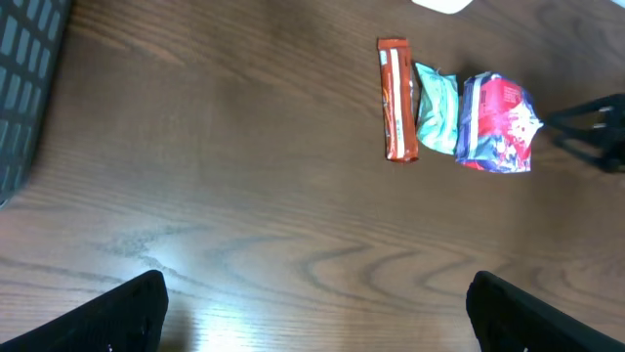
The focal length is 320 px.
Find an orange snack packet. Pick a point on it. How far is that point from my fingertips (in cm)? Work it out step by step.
Where the fingertips would meet: at (311, 289), depth ≈ 9.5 cm
Orange snack packet: at (395, 58), depth ≈ 44.6 cm
Ahead = object depth - fingertip depth = 44.6 - 9.5 = 35.1 cm
Right of the fingertips ≈ 11.5 cm
Down from the fingertips ≈ -20.1 cm
Straight-line distance = √(ahead² + right² + down²) = √(35.1² + 11.5² + (-20.1)²) = 42.1 cm
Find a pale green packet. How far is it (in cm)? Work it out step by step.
Pixel: (437, 122)
Edges: (436, 72), (438, 151)
Apparent size = √((438 - 436)² + (151 - 72)²) = 79 px
Physical size ≈ 11.4 cm
Distance from the camera = focal length × physical size / apparent size = 320 × 11.4 / 79 = 46.2 cm
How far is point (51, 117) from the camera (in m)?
0.331
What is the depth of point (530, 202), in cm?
55.1
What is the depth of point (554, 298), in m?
0.573
